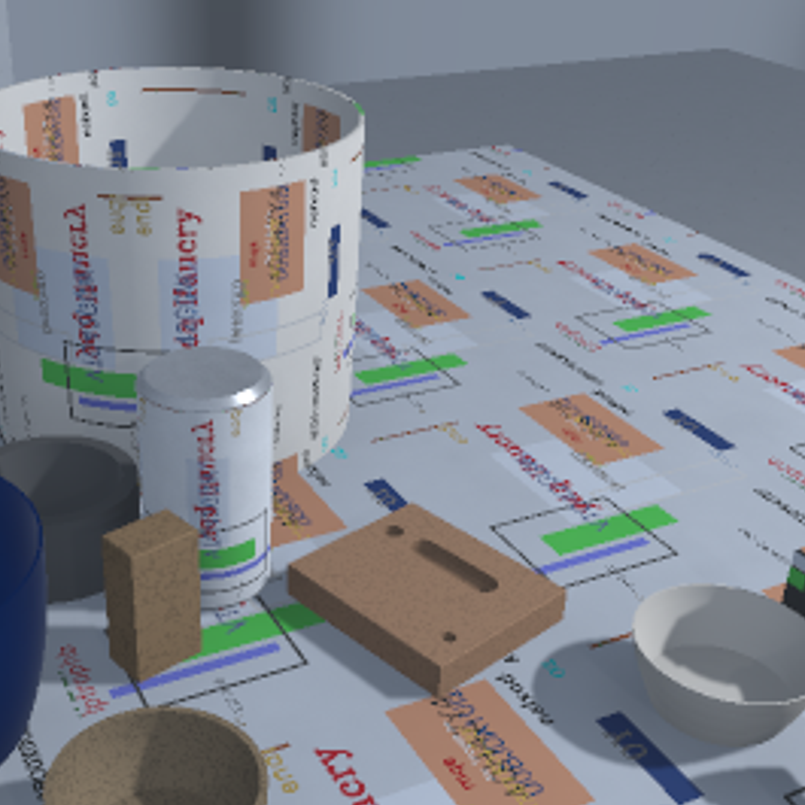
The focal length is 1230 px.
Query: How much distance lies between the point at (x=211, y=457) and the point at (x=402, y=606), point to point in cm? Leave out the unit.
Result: 12.1
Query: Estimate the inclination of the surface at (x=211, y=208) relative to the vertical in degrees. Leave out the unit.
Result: 0
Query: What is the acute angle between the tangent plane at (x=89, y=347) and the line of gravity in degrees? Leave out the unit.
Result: 1
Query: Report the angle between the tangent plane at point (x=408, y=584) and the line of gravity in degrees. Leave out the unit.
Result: 90
